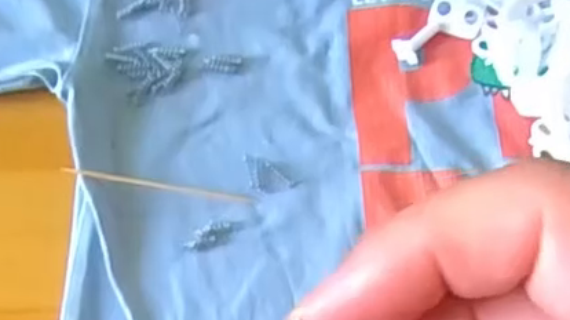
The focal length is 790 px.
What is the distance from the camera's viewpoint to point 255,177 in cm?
26.0

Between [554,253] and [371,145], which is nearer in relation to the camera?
[554,253]

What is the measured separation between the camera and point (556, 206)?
0.342 feet

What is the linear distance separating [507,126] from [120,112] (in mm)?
132

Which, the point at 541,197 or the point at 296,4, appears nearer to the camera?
the point at 541,197

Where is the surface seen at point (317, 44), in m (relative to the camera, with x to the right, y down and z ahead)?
(0.012, -0.041, 0.283)

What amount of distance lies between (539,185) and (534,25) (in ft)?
0.624

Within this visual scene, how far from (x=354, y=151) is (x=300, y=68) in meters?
0.037

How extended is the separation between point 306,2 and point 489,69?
71 millimetres

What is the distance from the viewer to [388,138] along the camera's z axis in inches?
10.56

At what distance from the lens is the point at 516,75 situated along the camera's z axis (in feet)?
0.907

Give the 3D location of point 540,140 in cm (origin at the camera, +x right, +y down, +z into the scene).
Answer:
(8.6, -0.7, 26.6)

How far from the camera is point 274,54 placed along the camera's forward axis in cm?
28.2

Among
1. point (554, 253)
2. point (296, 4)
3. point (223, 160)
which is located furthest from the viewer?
point (296, 4)

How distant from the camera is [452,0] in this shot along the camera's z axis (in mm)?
290

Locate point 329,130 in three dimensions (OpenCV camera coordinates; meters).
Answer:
(0.015, -0.010, 0.269)

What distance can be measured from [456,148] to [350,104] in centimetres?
3.9

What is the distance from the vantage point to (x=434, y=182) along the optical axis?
0.263 meters

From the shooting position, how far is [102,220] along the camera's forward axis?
0.807ft

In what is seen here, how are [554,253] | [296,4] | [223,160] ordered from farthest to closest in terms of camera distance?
1. [296,4]
2. [223,160]
3. [554,253]

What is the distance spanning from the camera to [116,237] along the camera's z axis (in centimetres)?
24.5

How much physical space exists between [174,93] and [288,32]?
48 mm
